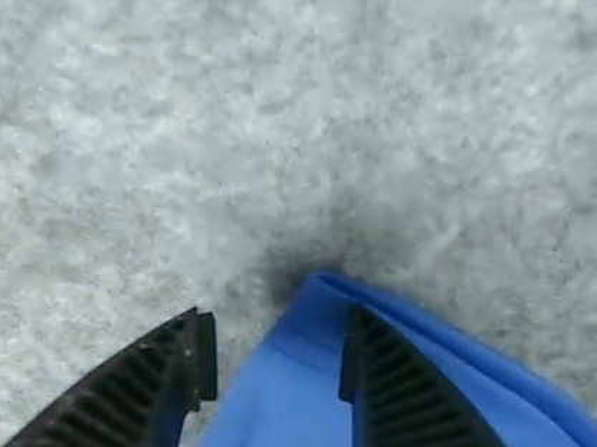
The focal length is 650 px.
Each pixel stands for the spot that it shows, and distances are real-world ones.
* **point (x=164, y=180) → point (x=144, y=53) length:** 2.4 cm
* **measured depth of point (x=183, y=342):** 12.0 cm
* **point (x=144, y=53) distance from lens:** 10.9 cm
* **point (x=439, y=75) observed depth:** 11.0 cm
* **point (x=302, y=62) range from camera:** 11.0 cm
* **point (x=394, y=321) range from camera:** 13.5 cm
